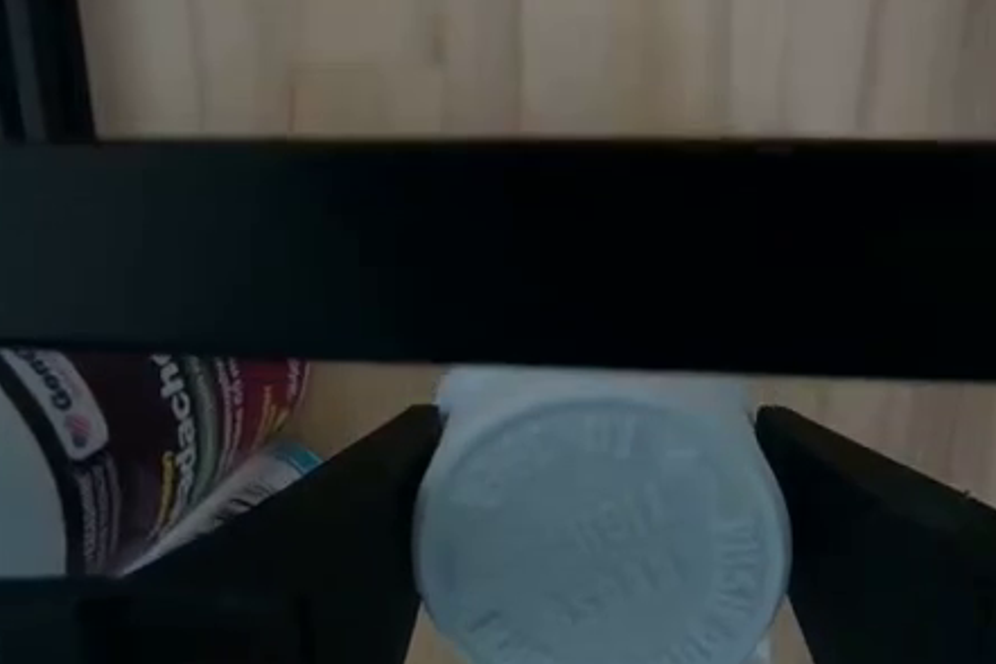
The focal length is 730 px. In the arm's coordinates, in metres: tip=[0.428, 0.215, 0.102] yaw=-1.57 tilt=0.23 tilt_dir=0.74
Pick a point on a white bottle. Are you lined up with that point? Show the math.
White bottle: at (595, 549)
Going straight down, the gripper lands at: (611, 446)
Error right in the image ≈ 0.000 m
Error up in the image ≈ -0.002 m
Image right, in the arm's axes = (cos(yaw), sin(yaw)) = (cos(-1.57), sin(-1.57)) = (0.001, -1.000)
Image up, in the arm's axes = (-sin(yaw), cos(yaw)) = (1.000, 0.001)
Move = error right × image right + error up × image up = 0.000 × (0.001, -1.000) + (-0.002) × (1.000, 0.001) = (-0.002, 0.000) m
New position = tip + move = (0.428, 0.215) + (-0.002, 0.000) = (0.426, 0.215) m
Length of the move = √((-0.002)² + 0.000²) = 0.002 m
Lined up (within 0.02 m)? 0.002 < 0.02, so yes
